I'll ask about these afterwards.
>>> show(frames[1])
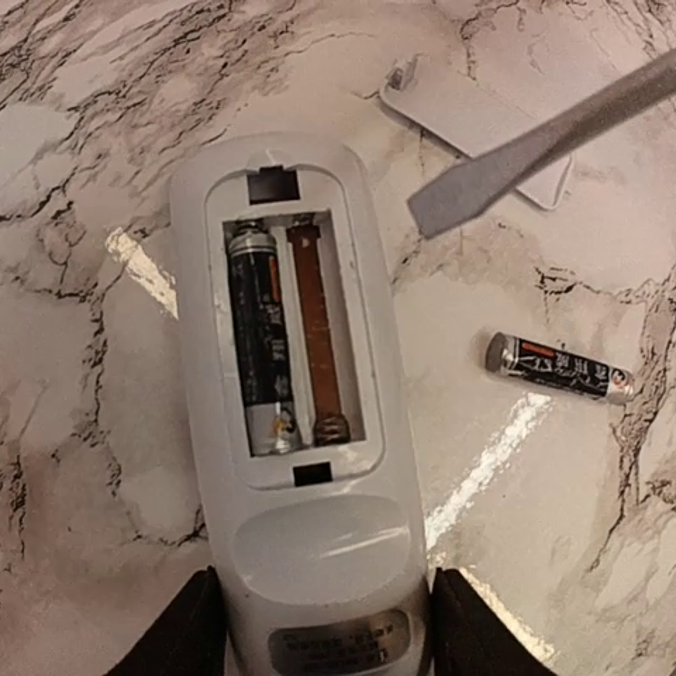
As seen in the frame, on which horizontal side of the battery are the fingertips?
left
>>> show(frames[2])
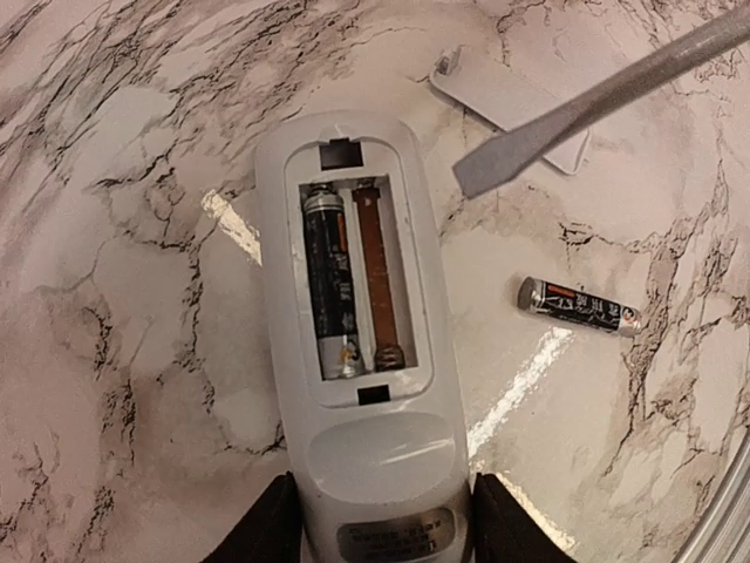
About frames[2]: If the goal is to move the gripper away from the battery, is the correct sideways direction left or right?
left
